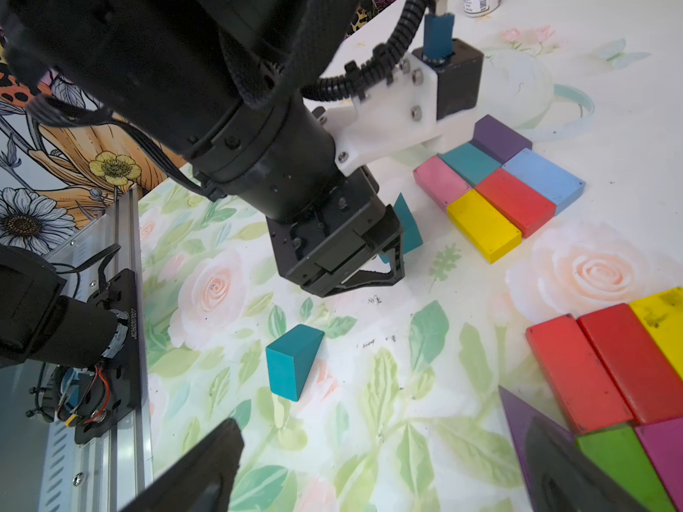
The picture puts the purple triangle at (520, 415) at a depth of 6.3 inches.
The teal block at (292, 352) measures 1.5 inches across.
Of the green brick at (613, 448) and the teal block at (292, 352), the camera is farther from the teal block.
